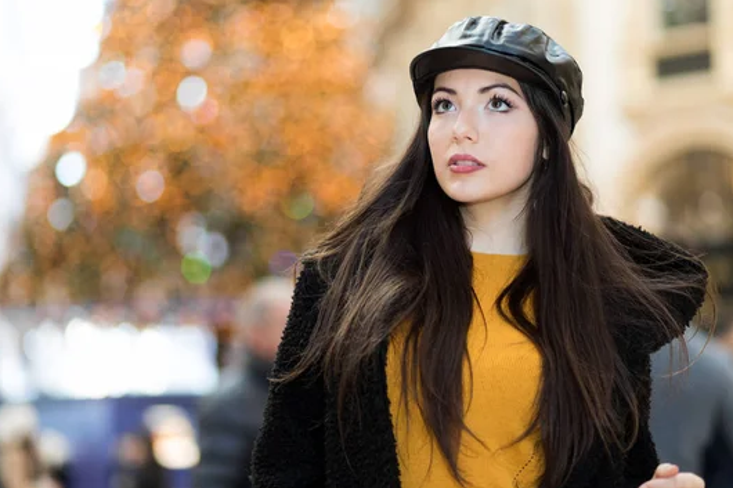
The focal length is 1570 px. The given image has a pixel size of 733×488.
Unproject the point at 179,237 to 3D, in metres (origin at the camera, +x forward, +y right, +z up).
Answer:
(19.84, -2.37, 0.09)

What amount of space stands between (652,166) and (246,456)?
17.9m

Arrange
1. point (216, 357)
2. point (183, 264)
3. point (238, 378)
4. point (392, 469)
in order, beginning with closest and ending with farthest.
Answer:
point (392, 469) < point (238, 378) < point (216, 357) < point (183, 264)

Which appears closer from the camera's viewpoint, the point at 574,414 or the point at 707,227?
the point at 574,414

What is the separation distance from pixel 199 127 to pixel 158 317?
2388 millimetres

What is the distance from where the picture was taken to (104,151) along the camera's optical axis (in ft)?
63.5

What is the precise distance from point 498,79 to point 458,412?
0.59 metres

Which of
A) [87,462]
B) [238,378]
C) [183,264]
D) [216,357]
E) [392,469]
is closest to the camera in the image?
[392,469]

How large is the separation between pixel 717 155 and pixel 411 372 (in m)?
21.0

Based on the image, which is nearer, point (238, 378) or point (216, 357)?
point (238, 378)

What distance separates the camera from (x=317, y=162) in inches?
778

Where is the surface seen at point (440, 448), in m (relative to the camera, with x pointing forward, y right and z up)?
(2.60, 0.12, -0.34)

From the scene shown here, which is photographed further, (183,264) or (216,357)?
(183,264)

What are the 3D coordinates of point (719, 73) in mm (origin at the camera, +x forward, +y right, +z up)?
(22825, 5139, 2474)

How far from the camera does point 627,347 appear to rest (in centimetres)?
271

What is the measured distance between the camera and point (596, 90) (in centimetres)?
2406

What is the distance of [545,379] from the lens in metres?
2.64

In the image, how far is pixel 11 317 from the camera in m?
19.9

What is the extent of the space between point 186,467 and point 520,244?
8.47m

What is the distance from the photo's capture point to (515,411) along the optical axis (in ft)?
8.64

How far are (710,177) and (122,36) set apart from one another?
350 inches

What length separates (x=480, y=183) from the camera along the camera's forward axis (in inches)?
108

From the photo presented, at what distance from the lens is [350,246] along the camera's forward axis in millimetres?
2812
